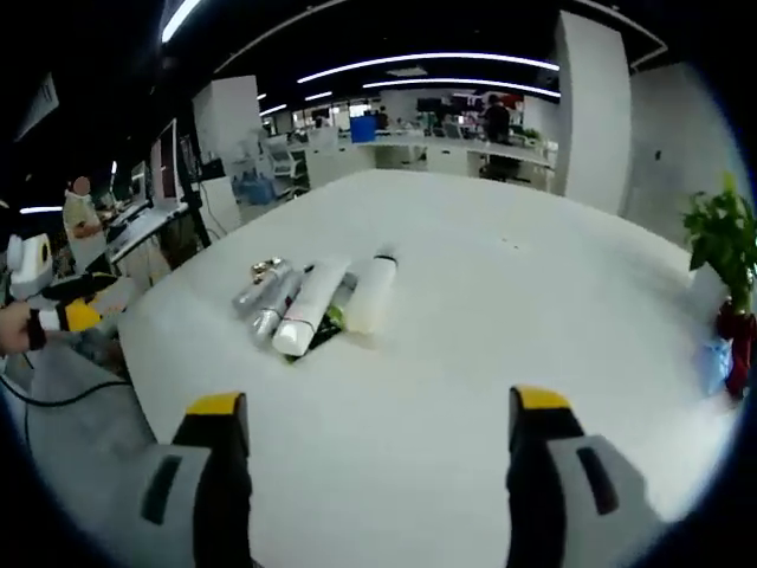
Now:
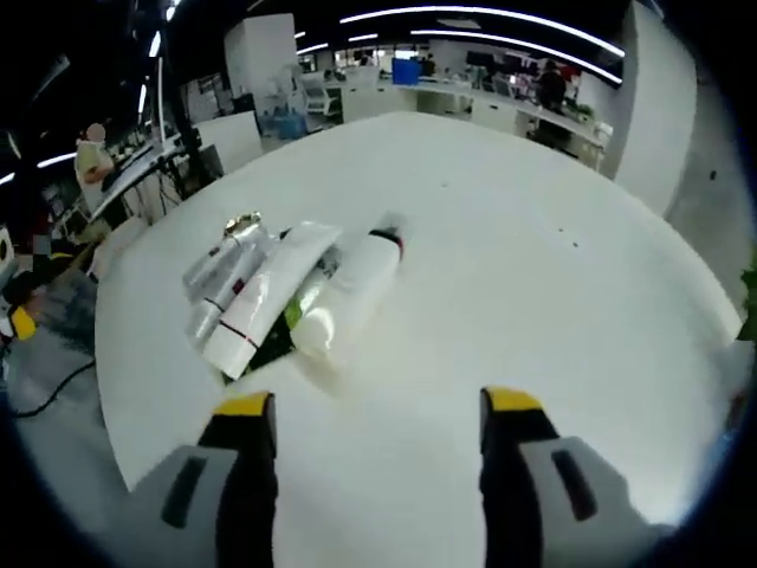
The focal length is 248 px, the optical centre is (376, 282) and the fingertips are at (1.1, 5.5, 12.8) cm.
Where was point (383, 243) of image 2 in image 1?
[386, 262]
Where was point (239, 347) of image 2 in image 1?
[305, 332]
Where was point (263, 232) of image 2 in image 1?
[290, 268]
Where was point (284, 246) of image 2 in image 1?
[317, 273]
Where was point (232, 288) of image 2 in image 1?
[284, 300]
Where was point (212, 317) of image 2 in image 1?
[272, 319]
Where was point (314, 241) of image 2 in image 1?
[337, 268]
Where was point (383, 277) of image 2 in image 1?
[389, 286]
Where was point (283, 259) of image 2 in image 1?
[319, 280]
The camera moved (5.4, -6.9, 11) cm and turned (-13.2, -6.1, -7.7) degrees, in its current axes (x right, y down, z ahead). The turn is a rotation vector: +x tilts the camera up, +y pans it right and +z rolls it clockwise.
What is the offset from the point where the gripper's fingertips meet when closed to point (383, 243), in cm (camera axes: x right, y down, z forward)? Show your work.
In image 1: (386, 262)
Lens distortion: small
With the camera's turn undone = (386, 262) rotated by (13.2, 6.1, 7.7) degrees = (421, 205)
Shift in x = 421 - 383 = 38 px
Pixels from centre = 421 - 376 = 45 px
Depth = (focal length × move right - pixels from centre × move ahead) / shift = (248 × 5.4 - 45 × 11) / 38 = (1339.2 - 495) / 38 = 844.2 / 38 = 22.2 cm
Right of the camera = (x - centre x) × depth / focal length = (383 - 376) × 22.2 / 248 = 0.6 cm
Down from the camera = (y - centre y) × depth / focal length = (243 - 282) × 22.2 / 248 = -3.5 cm
Offset = (right, down, depth) - fingertips = (0.6, -3.5, 22.2) - (1.1, 5.5, 12.8) = (-0.5, -9.0, 9.4) cm
If I closed now, would that point be between the fingertips? no
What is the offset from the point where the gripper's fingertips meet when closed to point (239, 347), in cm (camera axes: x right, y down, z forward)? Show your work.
In image 1: (305, 332)
Lens distortion: too large to triangulate
Depth ≈ 16.8 cm
Right of the camera ≈ -10.7 cm
Down from the camera ≈ 5.1 cm
Offset = (right, down, depth) - fingertips = (-10.7, 5.1, 16.8) - (1.1, 5.5, 12.8) = (-11.8, -0.4, 4.0) cm
If I closed now, would that point be between the fingertips? no
